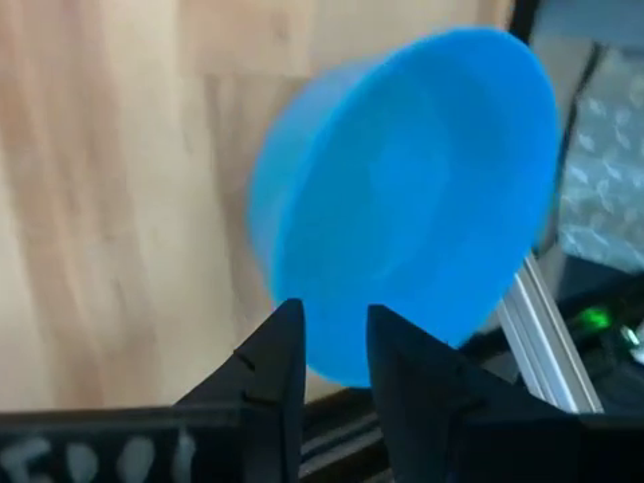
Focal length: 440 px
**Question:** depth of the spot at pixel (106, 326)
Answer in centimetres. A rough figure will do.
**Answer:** 14 cm

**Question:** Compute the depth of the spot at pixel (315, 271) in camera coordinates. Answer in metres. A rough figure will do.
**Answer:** 0.18 m

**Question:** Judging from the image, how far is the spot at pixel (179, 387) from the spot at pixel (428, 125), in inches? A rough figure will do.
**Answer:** 6 in

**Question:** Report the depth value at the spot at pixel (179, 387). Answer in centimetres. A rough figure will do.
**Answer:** 17 cm

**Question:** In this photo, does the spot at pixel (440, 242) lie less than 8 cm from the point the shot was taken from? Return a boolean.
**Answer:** False

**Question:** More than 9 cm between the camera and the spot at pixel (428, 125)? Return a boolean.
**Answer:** True

